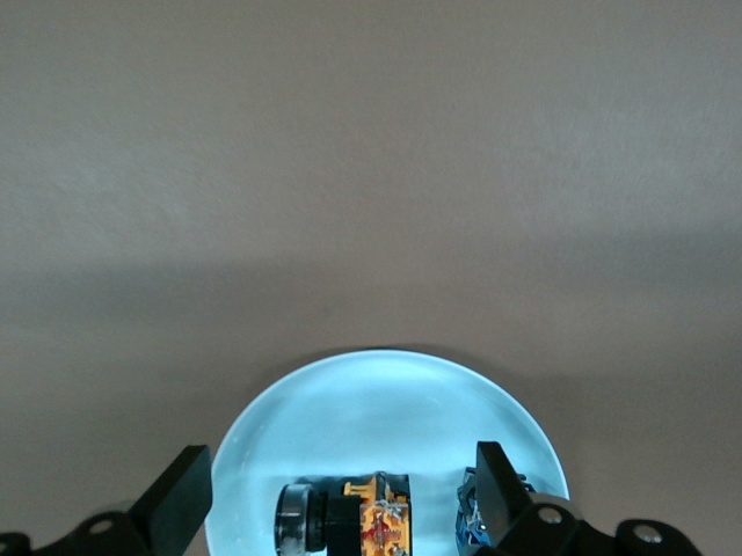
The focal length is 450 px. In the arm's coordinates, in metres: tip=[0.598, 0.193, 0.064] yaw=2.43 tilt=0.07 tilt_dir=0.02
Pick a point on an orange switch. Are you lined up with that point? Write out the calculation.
Orange switch: at (362, 520)
Spot straight below the gripper: (362, 384)
Gap right in the image ≈ 0.001 m
Gap up in the image ≈ -0.059 m
Image right, in the arm's axes = (cos(yaw), sin(yaw)) = (cos(2.43), sin(2.43)) = (-0.757, 0.653)
Image up, in the arm's axes = (-sin(yaw), cos(yaw)) = (-0.653, -0.757)
Move = gap right × image right + gap up × image up = 0.001 × (-0.757, 0.653) + (-0.059) × (-0.653, -0.757) = (0.038, 0.045) m
Target = tip + move = (0.598, 0.193) + (0.038, 0.045) = (0.636, 0.238) m
Length of the move = √(0.038² + 0.045²) = 0.059 m
Lined up (within 0.02 m)? 0.059 ≥ 0.02, so no
